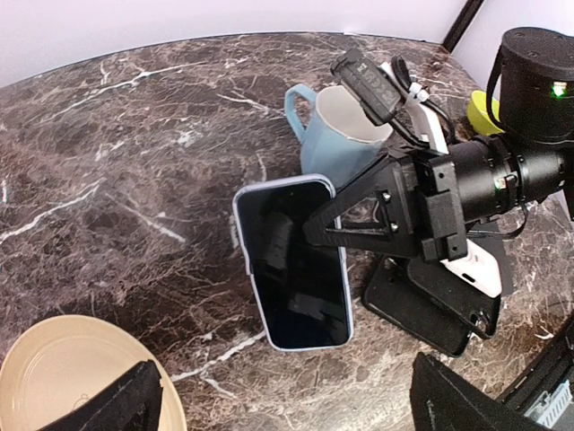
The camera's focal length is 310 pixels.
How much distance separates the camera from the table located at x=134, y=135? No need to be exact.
Depth: 37 centimeters.
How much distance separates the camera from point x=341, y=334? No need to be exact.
Depth: 24 centimeters.
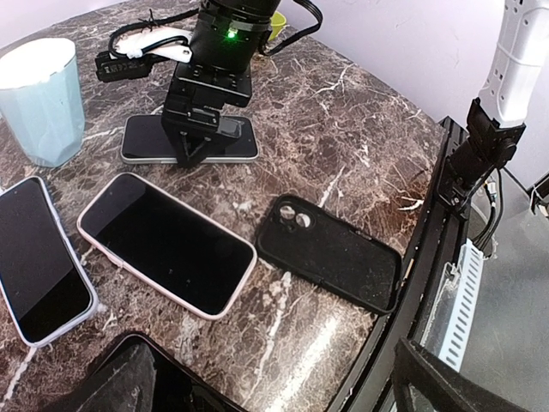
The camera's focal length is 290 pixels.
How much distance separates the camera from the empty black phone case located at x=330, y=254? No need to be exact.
Depth: 28 centimeters.
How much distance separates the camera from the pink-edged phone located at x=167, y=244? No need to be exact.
Depth: 23 centimeters.
